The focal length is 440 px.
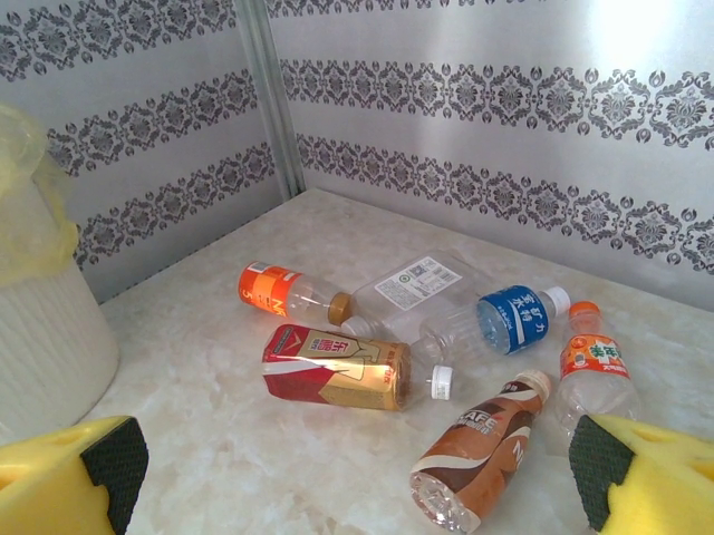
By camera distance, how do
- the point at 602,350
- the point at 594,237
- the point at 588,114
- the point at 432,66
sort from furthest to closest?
the point at 432,66
the point at 594,237
the point at 588,114
the point at 602,350

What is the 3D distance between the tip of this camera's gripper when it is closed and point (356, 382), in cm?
31.5

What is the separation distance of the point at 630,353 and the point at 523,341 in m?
0.11

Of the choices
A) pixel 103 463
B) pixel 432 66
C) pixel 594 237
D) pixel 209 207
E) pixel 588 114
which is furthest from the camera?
pixel 209 207

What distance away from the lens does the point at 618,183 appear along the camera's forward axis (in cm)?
49.0

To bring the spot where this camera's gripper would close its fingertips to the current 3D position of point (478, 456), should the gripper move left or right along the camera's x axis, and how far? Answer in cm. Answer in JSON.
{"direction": "right", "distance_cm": 8.7}

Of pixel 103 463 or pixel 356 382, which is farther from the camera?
pixel 356 382

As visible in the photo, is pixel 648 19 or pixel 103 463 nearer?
pixel 103 463

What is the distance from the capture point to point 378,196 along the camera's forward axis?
774 millimetres

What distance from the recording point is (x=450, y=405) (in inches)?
16.77

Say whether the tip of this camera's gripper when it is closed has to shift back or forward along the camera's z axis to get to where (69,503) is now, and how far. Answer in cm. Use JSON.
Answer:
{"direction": "back", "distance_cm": 2.2}

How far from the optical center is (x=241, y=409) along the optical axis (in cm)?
45.7

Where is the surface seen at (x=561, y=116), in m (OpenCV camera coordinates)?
(0.233, -0.178, 0.497)

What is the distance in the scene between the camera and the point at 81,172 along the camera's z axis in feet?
2.08

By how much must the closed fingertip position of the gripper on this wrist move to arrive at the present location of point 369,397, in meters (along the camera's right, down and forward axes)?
(0.011, 0.080, 0.310)

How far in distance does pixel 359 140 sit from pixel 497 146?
25.1 cm

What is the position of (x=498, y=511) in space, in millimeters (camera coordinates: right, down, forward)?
(111, 188, 341)

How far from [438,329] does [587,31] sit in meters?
0.34

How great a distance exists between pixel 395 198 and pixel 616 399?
1.579ft

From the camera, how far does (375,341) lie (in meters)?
0.42

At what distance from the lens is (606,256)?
0.54 meters

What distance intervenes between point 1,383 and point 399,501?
0.38m

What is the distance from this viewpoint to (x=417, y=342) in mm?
446

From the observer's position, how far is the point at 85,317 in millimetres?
477

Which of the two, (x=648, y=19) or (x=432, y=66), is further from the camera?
(x=432, y=66)

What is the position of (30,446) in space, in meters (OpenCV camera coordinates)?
(-0.058, 0.031, 0.076)

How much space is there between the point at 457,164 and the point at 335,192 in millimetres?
293
